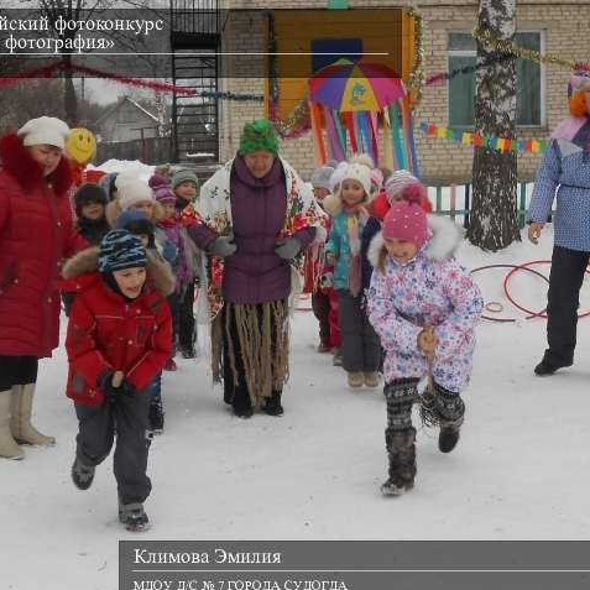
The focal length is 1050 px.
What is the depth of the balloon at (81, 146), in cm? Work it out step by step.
Opposite edges: (81, 127), (81, 166)
True span ≈ 25.0 cm
Span in the image = 166 - 127 = 39 px
Depth = focal length * true span / span in the image = 1050 * 25.0 / 39 = 673.1 cm
